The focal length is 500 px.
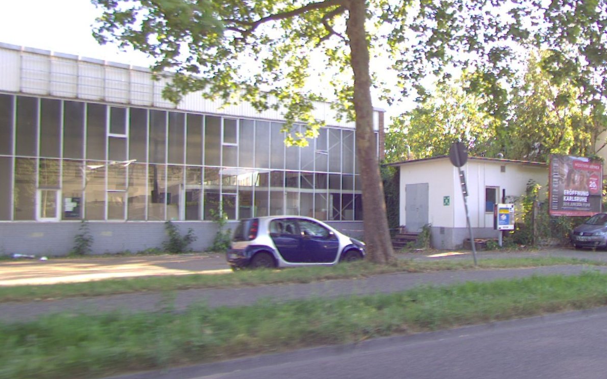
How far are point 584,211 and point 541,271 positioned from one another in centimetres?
1576

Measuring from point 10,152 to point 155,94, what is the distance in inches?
242

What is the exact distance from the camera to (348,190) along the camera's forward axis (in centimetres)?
3206

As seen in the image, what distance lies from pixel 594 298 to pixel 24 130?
21660 millimetres

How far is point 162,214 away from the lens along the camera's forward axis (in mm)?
23860

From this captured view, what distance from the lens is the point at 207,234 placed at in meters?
24.2

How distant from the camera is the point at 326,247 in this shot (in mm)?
11083

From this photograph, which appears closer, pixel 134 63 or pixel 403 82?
pixel 403 82

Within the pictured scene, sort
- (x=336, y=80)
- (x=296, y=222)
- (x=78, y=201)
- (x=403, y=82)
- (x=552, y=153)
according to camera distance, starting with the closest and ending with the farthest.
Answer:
(x=296, y=222) < (x=403, y=82) < (x=336, y=80) < (x=552, y=153) < (x=78, y=201)

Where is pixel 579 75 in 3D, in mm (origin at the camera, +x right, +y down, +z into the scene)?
(6631, -2639, 11560)

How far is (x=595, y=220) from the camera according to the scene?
19518mm

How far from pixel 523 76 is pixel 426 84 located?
3.32m

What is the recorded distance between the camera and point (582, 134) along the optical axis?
31.2m

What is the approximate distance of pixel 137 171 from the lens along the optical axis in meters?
70.0

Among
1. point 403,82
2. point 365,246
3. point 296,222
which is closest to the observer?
point 365,246

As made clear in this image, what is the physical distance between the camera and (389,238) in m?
11.3

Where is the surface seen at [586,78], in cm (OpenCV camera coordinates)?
(604, -230, 1026)

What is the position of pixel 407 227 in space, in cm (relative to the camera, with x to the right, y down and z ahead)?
(481, 165, 2273)

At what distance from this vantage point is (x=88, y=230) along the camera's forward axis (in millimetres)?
22595

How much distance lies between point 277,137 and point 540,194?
1297cm

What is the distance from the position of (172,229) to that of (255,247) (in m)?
12.6

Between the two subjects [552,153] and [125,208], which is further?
[125,208]

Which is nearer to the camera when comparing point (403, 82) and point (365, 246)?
point (365, 246)
